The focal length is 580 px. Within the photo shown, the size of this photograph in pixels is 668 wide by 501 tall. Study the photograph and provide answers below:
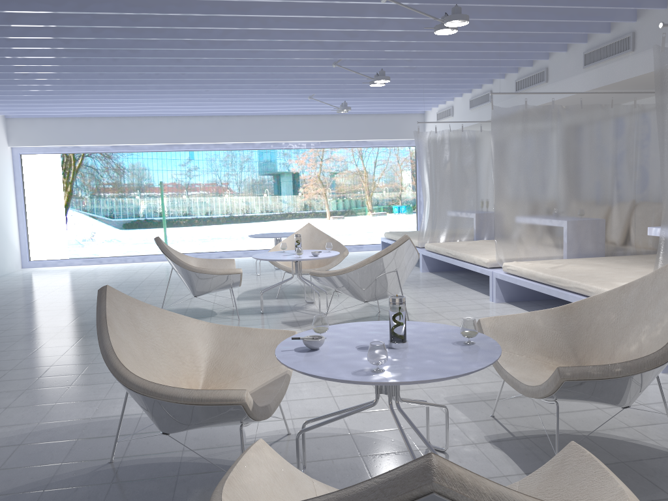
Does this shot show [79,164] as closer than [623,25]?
No

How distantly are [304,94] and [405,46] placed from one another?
288 centimetres

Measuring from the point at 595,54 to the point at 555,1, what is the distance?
130 cm

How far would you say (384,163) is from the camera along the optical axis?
12.2m

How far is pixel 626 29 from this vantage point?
5.02m

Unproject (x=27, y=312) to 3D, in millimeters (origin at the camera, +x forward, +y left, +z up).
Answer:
(5801, 3071, -625)

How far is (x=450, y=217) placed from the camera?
7716 millimetres

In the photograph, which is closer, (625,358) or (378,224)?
(625,358)

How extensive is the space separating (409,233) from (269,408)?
7308 mm

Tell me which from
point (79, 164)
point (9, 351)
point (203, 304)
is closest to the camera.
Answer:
point (9, 351)

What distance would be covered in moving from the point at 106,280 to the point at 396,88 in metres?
4.73

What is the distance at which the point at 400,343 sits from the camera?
2097mm

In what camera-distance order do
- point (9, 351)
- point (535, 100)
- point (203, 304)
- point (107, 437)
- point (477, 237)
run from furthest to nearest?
point (477, 237)
point (535, 100)
point (203, 304)
point (9, 351)
point (107, 437)

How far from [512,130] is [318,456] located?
13.1 ft

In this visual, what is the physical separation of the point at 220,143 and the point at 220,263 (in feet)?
15.5

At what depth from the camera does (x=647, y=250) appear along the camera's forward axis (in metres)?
5.79

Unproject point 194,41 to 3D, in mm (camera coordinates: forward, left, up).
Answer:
(5312, 1285, 1920)

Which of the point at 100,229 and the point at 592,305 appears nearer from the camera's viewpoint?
the point at 592,305

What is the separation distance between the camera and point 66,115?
30.9 ft

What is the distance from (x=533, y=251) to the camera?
563 cm

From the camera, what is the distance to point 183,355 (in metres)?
2.56

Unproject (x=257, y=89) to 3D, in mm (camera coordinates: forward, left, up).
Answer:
(7483, 991, 2088)

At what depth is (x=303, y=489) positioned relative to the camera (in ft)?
4.79
